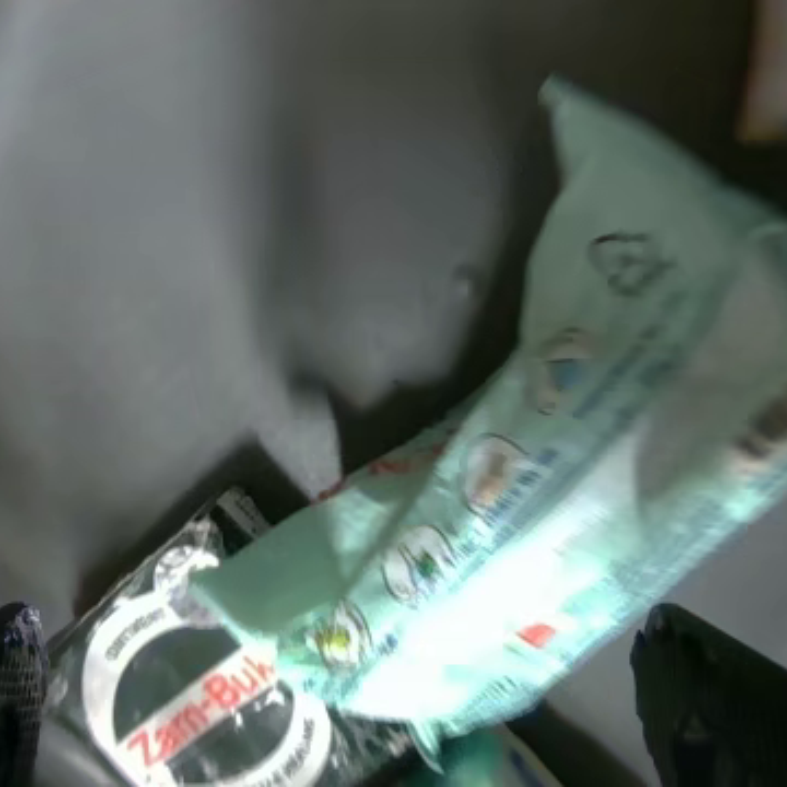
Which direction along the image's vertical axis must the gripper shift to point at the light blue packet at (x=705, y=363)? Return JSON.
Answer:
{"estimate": "up"}
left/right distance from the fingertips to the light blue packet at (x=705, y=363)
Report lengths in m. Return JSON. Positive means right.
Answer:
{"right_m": 0.056}
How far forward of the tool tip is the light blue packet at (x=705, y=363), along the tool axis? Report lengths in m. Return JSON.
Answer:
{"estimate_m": 0.024}
